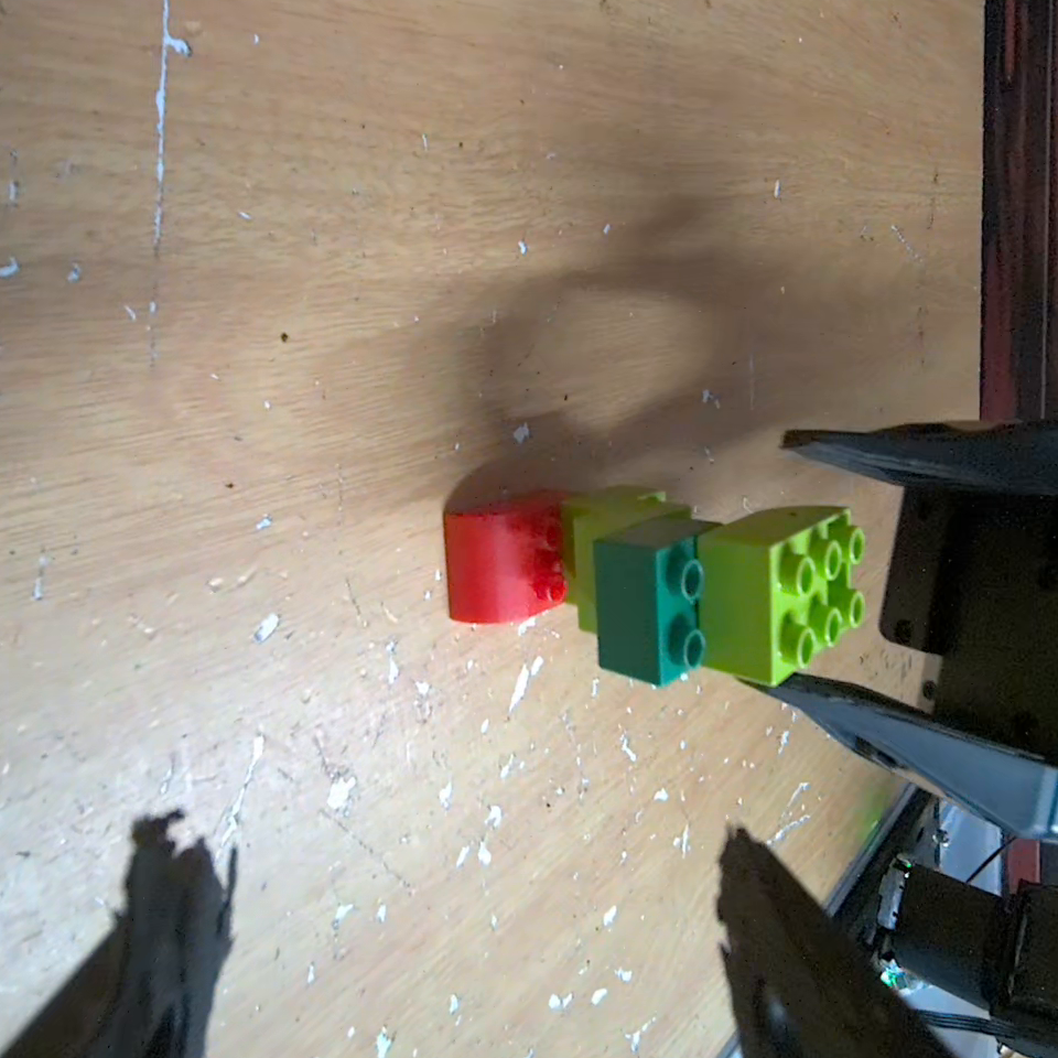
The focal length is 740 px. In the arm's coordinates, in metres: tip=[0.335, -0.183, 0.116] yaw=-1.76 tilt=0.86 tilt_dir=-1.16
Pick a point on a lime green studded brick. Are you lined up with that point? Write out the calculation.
Lime green studded brick: pixel (780, 600)
Going straight down, the gripper lands at: (139, 684)
Gap right in the image ≈ 0.122 m
Gap up in the image ≈ 0.014 m
Image right, in the arm's axes = (cos(yaw), sin(yaw)) = (cos(-1.76), sin(-1.76)) = (-0.188, -0.982)
Image up, in the arm's axes = (-sin(yaw), cos(yaw)) = (0.982, -0.188)
Move = gap right · image right + gap up · image up = 0.122 · (-0.188, -0.982) + 0.014 · (0.982, -0.188) = (-0.009, -0.122) m
Target = tip + move = (0.335, -0.183) + (-0.009, -0.122) = (0.326, -0.305) m
Distance to move = √((-0.009)² + (-0.122)²) = 0.122 m
Lined up (within 0.02 m)? 0.122 ≥ 0.02, so no
